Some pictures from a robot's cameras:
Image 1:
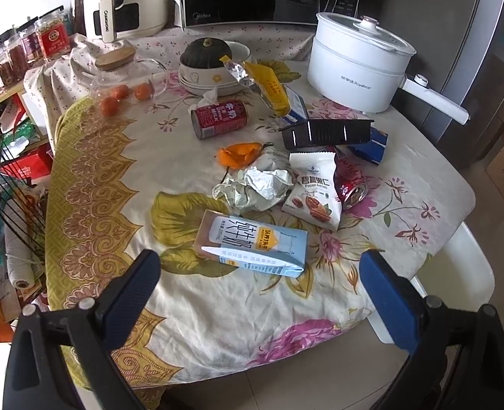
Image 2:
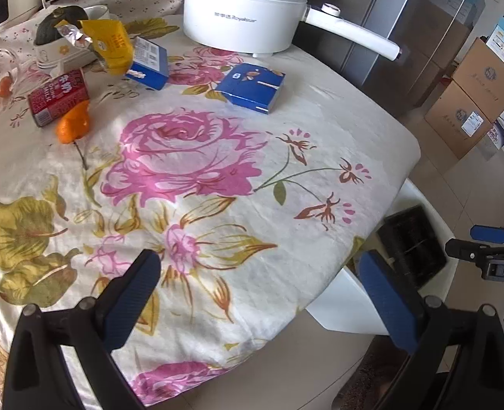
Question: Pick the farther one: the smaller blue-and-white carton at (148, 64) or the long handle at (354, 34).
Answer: The long handle.

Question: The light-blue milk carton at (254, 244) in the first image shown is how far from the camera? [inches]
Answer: 9.8 in.

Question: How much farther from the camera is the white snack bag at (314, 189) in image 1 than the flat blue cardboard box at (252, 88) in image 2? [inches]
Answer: 1.6 in.

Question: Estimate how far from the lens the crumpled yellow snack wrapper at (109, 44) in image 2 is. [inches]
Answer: 8.4 in.

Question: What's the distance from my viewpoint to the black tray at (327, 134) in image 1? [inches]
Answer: 11.1 in.

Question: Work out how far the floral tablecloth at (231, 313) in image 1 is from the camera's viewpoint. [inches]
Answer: 9.4 in.

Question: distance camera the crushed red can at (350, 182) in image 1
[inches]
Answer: 11.3 in.

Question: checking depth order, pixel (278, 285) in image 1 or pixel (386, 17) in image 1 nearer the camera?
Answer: Pixel (278, 285) in image 1.

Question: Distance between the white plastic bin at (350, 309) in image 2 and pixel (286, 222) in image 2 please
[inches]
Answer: 7.8 in.

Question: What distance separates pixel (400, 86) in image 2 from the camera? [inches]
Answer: 22.7 in.

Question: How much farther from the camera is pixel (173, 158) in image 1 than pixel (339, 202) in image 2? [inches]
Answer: 4.7 in.

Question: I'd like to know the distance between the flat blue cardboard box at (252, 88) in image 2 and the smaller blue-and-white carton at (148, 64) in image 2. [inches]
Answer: 5.4 in.

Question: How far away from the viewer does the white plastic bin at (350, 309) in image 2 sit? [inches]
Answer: 11.8 in.

